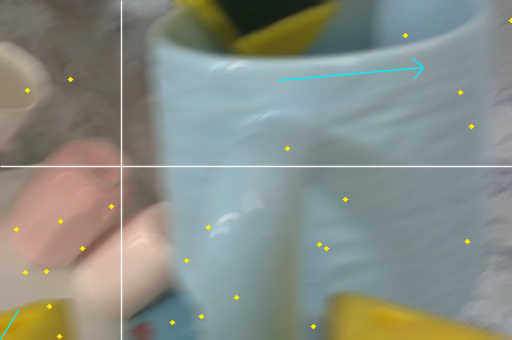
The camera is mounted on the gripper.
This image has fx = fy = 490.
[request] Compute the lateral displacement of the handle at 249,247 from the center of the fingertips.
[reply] Right by 0.3 inches
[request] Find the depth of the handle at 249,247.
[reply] 3.3 inches
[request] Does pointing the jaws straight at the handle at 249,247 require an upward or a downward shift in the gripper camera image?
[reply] Up
